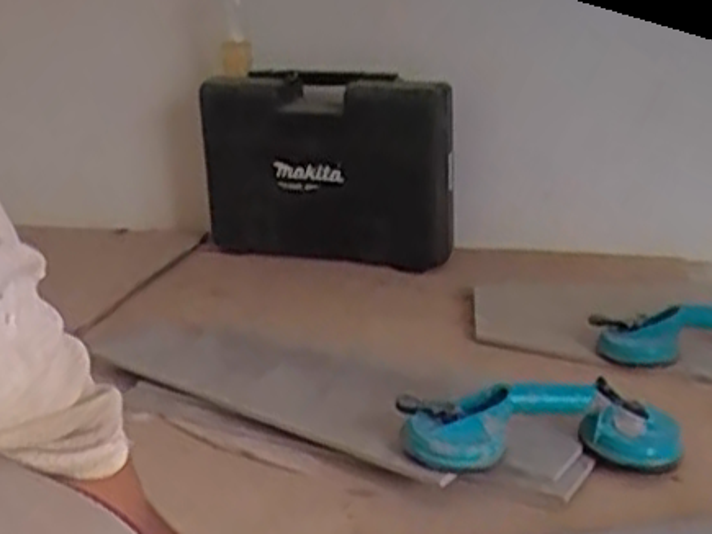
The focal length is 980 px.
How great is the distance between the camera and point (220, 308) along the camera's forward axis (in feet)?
5.940

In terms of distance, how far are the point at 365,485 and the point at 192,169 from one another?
106.2 cm

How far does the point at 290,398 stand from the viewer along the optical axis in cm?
146.1

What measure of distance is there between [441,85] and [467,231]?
269 mm

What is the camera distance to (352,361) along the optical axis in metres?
1.548

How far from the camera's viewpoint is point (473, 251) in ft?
5.762

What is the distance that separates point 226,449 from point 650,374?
0.552 metres

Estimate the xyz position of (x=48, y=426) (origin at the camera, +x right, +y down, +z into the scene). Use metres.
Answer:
(-0.089, 0.046, 0.285)

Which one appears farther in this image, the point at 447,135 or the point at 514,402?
the point at 447,135

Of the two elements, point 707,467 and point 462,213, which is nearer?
point 707,467

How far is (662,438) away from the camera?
1.066 meters

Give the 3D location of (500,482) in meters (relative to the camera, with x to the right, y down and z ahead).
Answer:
(0.159, 0.238, 1.089)

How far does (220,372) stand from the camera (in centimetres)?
172.1

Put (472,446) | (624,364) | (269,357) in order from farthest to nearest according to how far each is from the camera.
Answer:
1. (269,357)
2. (624,364)
3. (472,446)

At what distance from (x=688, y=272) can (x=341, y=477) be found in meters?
0.885

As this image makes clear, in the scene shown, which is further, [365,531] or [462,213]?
[462,213]

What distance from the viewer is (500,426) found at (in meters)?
1.071

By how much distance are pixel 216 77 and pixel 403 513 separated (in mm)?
1117

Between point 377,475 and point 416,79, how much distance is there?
85.3cm

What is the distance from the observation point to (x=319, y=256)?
1878 mm

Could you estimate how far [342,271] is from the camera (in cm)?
186.6

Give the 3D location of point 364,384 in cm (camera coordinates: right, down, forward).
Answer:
(1.2, 17.3, 145.9)

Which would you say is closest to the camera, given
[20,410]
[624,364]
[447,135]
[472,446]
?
[20,410]
